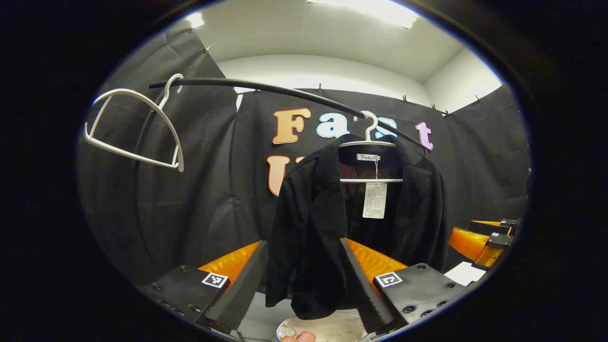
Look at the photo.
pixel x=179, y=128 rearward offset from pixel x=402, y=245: 30.1 centimeters
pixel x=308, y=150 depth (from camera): 96.0 centimeters
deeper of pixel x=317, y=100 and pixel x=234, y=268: Pixel x=317, y=100
